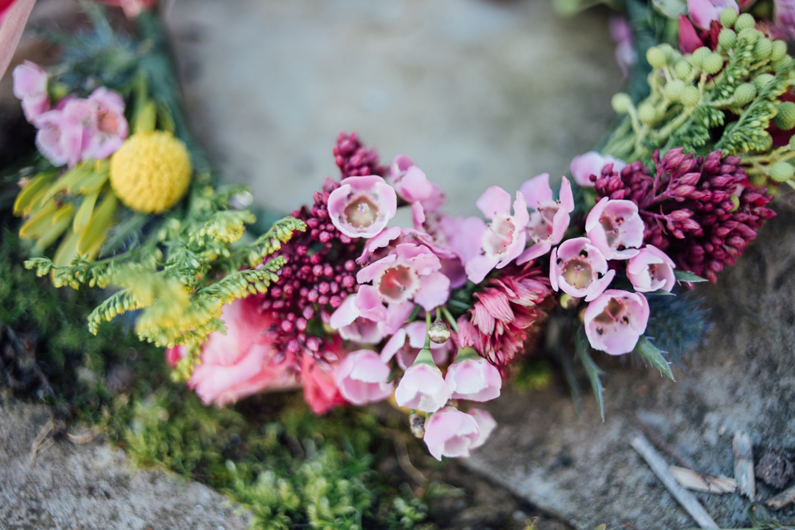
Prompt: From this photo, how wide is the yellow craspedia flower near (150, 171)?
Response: 29 mm

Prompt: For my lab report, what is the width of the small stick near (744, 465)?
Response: 6 mm

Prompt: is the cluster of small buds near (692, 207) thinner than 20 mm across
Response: No

